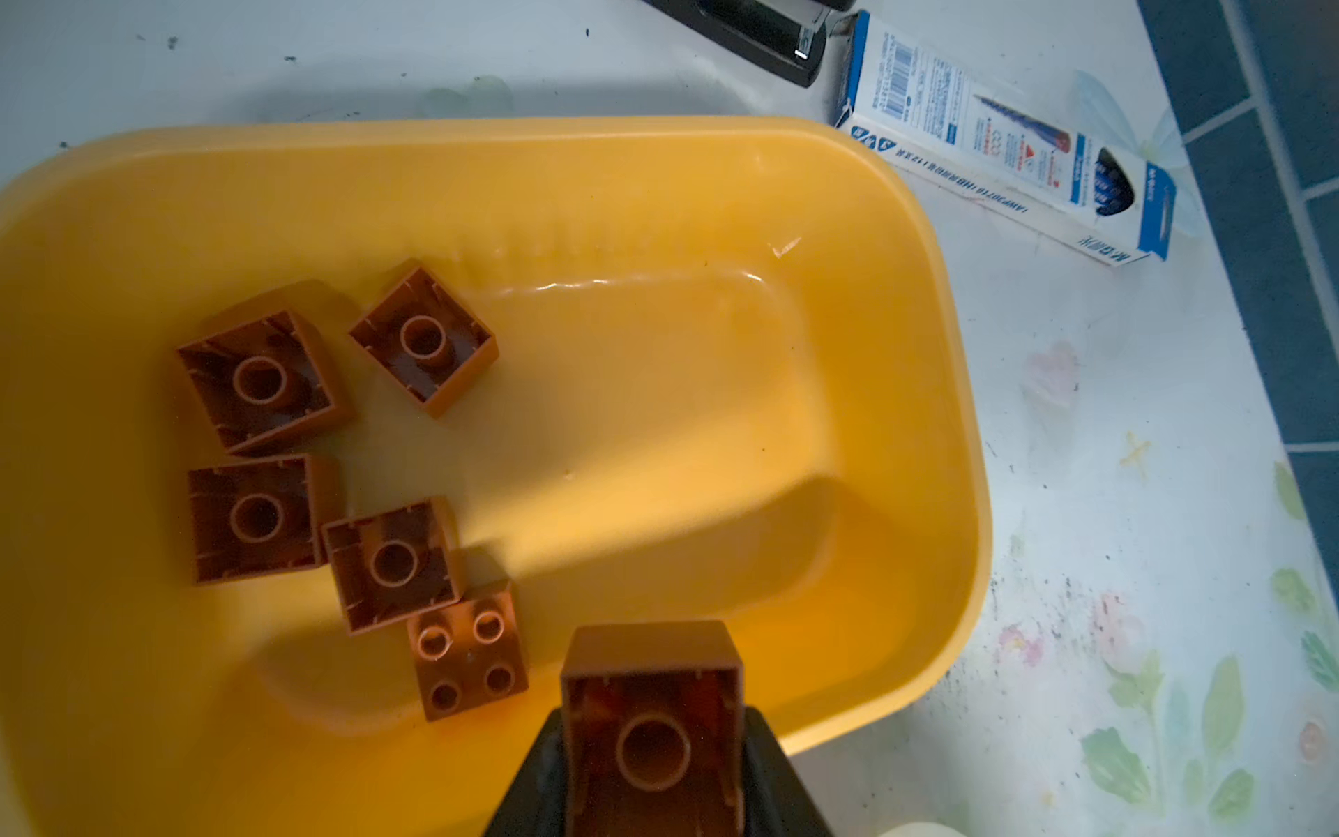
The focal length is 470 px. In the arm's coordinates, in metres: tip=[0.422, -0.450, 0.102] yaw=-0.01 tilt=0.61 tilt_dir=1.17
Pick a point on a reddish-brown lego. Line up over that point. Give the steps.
Reddish-brown lego: at (653, 696)
Where the gripper would land: (650, 721)
Gap right in the image ≈ -0.002 m
Gap up in the image ≈ 0.008 m
Image right, in the arm's axes = (cos(yaw), sin(yaw)) = (cos(-0.01), sin(-0.01)) = (1.000, -0.010)
Image up, in the arm's axes = (-sin(yaw), cos(yaw)) = (0.010, 1.000)
Move = gap right × image right + gap up × image up = -0.002 × (1.000, -0.010) + 0.008 × (0.010, 1.000) = (-0.002, 0.008) m
Target = tip + move = (0.422, -0.450) + (-0.002, 0.008) = (0.420, -0.442) m
Length of the move = √((-0.002)² + 0.008²) = 0.008 m
Lined up before moving (within 0.02 m)? 0.008 < 0.02, so yes
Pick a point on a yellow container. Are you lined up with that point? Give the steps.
Yellow container: at (724, 182)
Where the gripper would land: (650, 721)
Gap right in the image ≈ 0.034 m
Gap up in the image ≈ 0.133 m
Image right, in the arm's axes = (cos(yaw), sin(yaw)) = (cos(-0.01), sin(-0.01)) = (1.000, -0.010)
Image up, in the arm's axes = (-sin(yaw), cos(yaw)) = (0.010, 1.000)
Move = gap right × image right + gap up × image up = 0.034 × (1.000, -0.010) + 0.133 × (0.010, 1.000) = (0.035, 0.133) m
Target = tip + move = (0.422, -0.450) + (0.035, 0.133) = (0.457, -0.317) m
Length of the move = √(0.035² + 0.133²) = 0.138 m
Lined up (within 0.02 m)? 0.138 ≥ 0.02, so no
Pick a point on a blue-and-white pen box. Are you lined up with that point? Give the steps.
Blue-and-white pen box: at (1006, 141)
Where the gripper would land: (650, 721)
Gap right in the image ≈ 0.190 m
Gap up in the image ≈ 0.195 m
Image right, in the arm's axes = (cos(yaw), sin(yaw)) = (cos(-0.01), sin(-0.01)) = (1.000, -0.010)
Image up, in the arm's axes = (-sin(yaw), cos(yaw)) = (0.010, 1.000)
Move = gap right × image right + gap up × image up = 0.190 × (1.000, -0.010) + 0.195 × (0.010, 1.000) = (0.192, 0.193) m
Target = tip + move = (0.422, -0.450) + (0.192, 0.193) = (0.614, -0.257) m
Length of the move = √(0.192² + 0.193²) = 0.272 m
Lined up (within 0.02 m)? 0.272 ≥ 0.02, so no
